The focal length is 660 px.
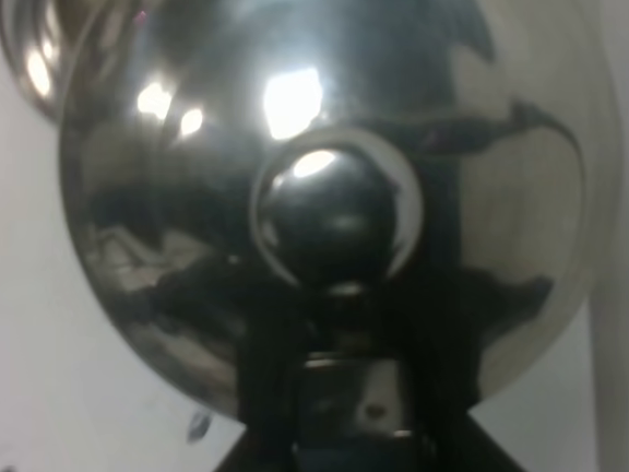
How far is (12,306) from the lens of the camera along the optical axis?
0.814ft

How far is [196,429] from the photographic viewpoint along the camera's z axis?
0.28 metres

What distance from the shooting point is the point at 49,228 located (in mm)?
250

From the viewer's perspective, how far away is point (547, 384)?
0.33m

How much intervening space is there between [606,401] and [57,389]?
0.27 meters

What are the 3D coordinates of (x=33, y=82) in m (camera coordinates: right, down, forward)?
(-0.098, -0.054, 0.237)

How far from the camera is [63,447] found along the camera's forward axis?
0.849ft

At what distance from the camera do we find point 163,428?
0.886ft

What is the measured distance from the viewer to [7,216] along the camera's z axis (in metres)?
0.24

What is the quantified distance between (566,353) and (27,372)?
0.25 metres

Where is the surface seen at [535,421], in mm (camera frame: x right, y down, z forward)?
(110, 92, 332)

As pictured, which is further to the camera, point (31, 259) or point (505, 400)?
point (505, 400)

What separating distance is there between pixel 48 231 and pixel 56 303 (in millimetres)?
27

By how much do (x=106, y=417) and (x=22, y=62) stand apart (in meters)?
0.14

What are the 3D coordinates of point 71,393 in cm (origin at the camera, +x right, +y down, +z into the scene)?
(-9.3, 6.0, 25.8)

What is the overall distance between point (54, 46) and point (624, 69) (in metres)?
0.26

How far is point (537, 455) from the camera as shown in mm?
334

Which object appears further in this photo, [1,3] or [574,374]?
[574,374]

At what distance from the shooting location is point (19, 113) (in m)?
0.24

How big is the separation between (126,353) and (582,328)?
222mm
